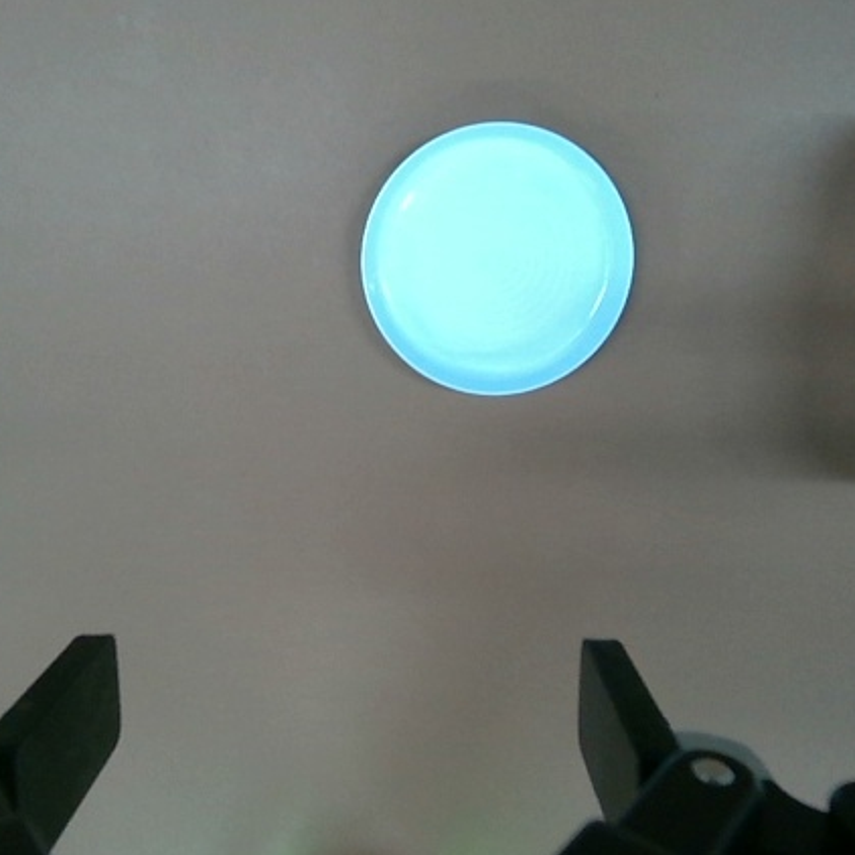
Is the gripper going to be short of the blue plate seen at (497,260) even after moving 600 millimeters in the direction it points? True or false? false
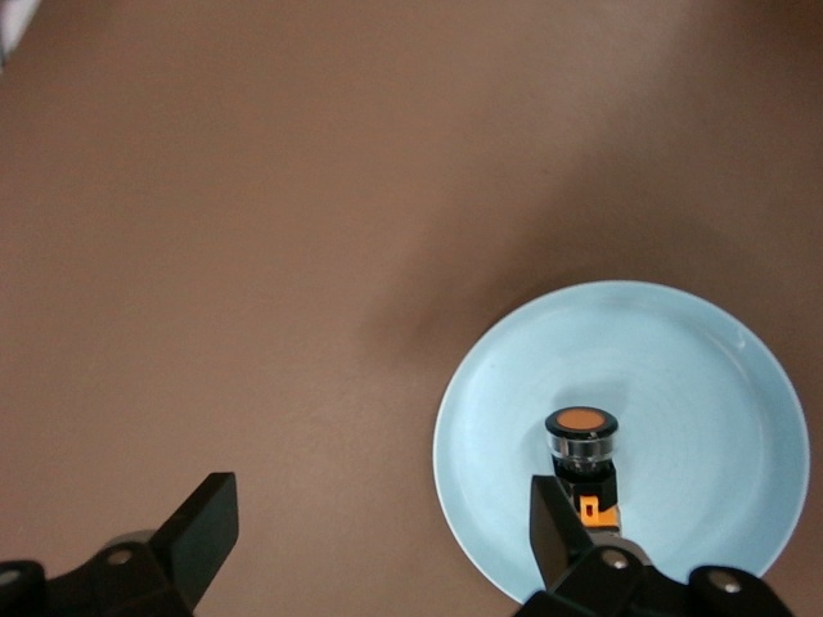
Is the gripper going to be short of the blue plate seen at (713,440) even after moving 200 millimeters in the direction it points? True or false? false
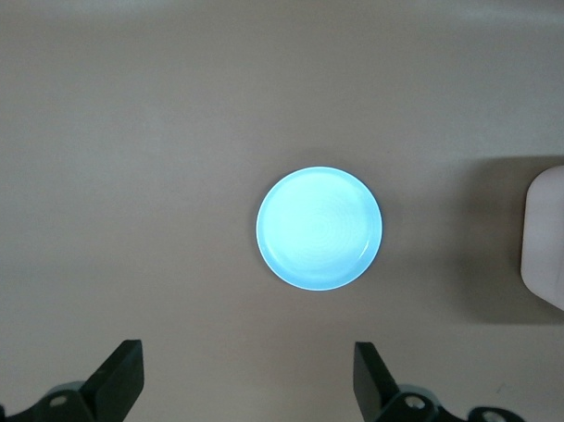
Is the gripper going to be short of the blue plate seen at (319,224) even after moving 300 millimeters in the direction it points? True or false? true
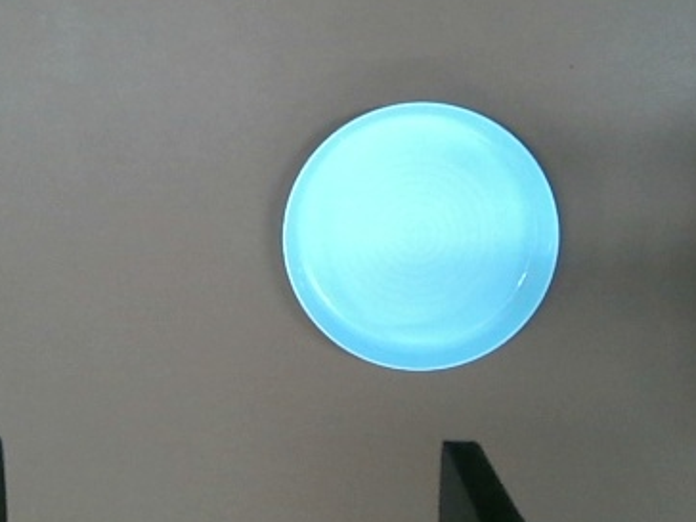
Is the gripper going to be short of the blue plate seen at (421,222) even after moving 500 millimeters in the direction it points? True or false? false
